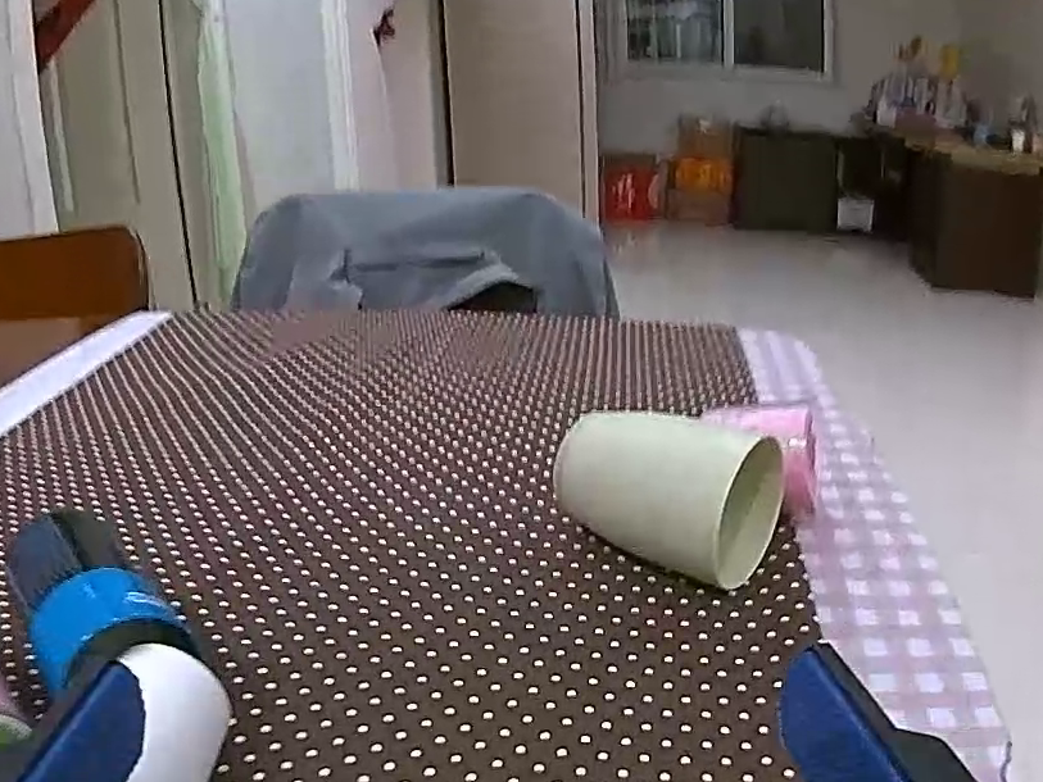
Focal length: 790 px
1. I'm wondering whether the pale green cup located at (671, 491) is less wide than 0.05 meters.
No.
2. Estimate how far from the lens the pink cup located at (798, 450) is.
That's 39.0 centimeters.
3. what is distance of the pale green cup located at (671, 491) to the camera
Somewhere near 35.8 centimeters.
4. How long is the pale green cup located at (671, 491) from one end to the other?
close to 12.0 centimeters
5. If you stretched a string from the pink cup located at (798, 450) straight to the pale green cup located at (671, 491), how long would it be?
That's roughly 8.7 centimeters.
